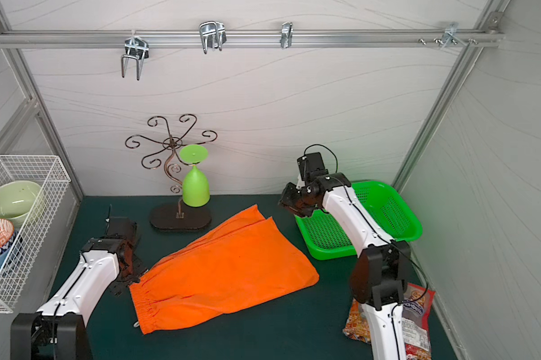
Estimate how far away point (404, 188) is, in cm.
121.0
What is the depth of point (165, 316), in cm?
88.7
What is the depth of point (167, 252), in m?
1.067
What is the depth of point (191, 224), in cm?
112.4
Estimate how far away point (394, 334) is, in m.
0.649
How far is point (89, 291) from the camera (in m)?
0.527
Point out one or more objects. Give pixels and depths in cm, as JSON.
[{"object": "dark metal scroll cup stand", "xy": [180, 216], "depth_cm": 115.0}, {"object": "green plastic goblet", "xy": [196, 192], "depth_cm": 94.0}]
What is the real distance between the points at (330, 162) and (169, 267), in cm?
53.6
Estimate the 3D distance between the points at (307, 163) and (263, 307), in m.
0.418
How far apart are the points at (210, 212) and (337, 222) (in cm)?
53.1
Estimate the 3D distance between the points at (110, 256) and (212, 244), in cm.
47.7
